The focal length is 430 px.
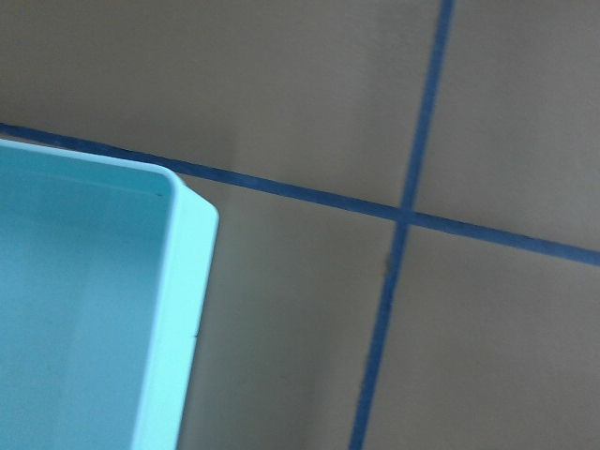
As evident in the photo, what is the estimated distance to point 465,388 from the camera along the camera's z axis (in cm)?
31.4

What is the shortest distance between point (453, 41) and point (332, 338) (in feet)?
0.799

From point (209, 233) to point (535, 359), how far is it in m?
0.254

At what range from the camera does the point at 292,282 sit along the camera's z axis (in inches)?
13.06

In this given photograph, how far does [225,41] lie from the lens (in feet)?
1.145

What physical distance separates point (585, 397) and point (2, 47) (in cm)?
53.9

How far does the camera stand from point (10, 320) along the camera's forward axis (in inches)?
13.73

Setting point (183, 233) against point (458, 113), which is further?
point (458, 113)

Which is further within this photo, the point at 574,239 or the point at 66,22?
the point at 66,22

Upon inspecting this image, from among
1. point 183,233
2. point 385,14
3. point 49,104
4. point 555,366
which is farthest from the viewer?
point 49,104

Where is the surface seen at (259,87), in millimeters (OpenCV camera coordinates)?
(-33, -108, 344)

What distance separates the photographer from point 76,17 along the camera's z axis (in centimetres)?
36.5

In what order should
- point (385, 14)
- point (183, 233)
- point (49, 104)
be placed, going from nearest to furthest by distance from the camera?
point (183, 233) → point (385, 14) → point (49, 104)

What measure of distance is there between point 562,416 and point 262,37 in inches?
14.21

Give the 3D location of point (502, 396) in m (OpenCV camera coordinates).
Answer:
(0.144, 0.124, 0.311)

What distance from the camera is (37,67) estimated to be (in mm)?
367

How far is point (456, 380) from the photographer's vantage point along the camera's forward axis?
31.5cm

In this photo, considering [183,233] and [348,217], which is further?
[348,217]

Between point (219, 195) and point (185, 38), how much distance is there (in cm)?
13.2

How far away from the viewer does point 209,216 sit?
12.45 inches

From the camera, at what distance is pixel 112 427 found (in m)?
0.330

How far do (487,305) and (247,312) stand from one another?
0.587 ft

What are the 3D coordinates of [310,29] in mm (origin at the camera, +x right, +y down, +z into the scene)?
(8, -153, 342)
